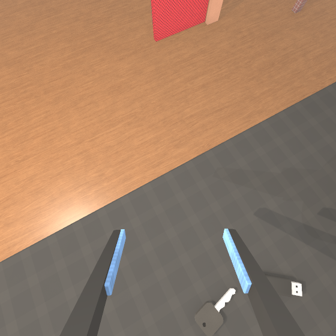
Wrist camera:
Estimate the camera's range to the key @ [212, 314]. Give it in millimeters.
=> 181 millimeters
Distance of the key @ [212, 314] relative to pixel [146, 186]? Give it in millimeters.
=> 159 millimeters
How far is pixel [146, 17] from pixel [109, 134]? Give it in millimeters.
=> 1105 millimeters
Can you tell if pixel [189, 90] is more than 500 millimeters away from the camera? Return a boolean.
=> True
